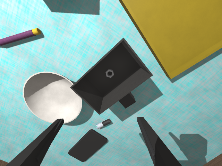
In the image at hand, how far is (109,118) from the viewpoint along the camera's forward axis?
0.317 m

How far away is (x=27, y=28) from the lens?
241 mm

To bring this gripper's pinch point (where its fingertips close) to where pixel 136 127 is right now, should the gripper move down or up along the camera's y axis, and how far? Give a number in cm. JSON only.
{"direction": "down", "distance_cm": 11.0}

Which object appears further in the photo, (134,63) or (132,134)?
(132,134)

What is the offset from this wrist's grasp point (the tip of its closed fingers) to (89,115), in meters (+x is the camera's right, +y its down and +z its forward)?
(-0.060, 0.070, 0.224)

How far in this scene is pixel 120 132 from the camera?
34.0 cm

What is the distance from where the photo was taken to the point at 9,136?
36.7 cm

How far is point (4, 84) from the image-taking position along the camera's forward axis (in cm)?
29.5

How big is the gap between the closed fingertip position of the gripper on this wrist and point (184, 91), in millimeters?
280

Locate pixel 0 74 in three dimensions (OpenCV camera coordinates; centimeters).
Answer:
(-31.3, -2.5, 28.5)

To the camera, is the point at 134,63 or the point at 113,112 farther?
the point at 113,112

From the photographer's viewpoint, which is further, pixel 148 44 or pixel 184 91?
pixel 184 91

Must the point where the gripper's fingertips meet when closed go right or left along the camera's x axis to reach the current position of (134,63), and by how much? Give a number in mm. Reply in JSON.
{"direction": "right", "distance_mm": 69}

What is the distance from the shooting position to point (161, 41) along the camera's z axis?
0.773 ft

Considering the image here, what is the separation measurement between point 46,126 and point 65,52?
26.4 centimetres

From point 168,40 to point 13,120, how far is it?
52.7 cm

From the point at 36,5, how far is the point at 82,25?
0.106 m

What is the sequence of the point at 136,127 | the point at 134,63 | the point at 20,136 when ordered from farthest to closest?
the point at 20,136, the point at 136,127, the point at 134,63

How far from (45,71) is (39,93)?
0.068m

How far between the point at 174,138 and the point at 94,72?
341 mm

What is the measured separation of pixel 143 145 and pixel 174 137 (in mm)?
108

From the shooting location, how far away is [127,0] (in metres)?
0.212

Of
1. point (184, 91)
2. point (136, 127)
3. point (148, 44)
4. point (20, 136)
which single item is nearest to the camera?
point (148, 44)

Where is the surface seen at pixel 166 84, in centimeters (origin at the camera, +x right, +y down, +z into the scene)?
(15.2, 0.3, 27.4)

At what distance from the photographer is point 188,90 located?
0.913 ft

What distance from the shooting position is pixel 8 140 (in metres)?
0.376

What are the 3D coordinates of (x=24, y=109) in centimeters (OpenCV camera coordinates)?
(-27.8, 8.4, 32.3)
